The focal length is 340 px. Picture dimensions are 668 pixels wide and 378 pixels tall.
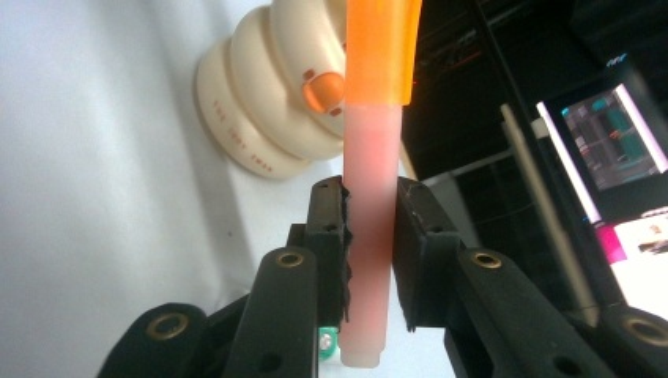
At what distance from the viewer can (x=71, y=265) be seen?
132 mm

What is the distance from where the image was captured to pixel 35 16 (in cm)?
15.4

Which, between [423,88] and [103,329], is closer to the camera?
[103,329]

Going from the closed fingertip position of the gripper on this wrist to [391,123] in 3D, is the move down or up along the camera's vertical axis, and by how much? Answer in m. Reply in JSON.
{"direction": "up", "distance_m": 0.023}

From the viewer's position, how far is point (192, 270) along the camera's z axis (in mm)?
172

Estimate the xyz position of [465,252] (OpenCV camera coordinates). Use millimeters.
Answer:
(28, 14, 73)

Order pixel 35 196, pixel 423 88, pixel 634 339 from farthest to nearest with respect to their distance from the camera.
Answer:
pixel 423 88 → pixel 35 196 → pixel 634 339

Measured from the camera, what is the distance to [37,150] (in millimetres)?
136

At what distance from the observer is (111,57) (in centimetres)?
17.6

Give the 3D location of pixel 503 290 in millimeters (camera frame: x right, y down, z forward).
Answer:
(30, 18, 61)

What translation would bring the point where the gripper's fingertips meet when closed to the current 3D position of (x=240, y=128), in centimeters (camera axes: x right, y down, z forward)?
(-6.2, -4.1, 8.2)

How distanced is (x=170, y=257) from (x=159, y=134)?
0.067 meters

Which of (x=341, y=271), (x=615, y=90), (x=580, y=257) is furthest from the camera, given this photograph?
(x=615, y=90)

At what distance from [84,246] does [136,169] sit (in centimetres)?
4.4

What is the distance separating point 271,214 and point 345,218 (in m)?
0.147

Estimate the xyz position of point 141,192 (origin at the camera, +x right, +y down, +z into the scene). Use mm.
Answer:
(-93, 2, 164)

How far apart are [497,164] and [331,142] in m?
1.659

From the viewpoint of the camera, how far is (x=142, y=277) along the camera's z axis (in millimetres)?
152

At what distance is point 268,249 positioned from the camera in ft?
0.718

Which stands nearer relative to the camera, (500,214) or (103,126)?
(103,126)

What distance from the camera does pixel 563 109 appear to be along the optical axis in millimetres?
1738

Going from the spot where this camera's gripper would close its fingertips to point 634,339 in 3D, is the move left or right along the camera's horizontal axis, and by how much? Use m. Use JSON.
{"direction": "right", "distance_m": 0.039}

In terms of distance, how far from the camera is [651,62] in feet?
6.679

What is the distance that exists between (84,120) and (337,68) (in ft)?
0.390

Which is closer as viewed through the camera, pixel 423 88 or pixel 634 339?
pixel 634 339

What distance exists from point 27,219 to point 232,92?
0.108 meters

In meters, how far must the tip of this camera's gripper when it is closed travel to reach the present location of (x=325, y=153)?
0.102
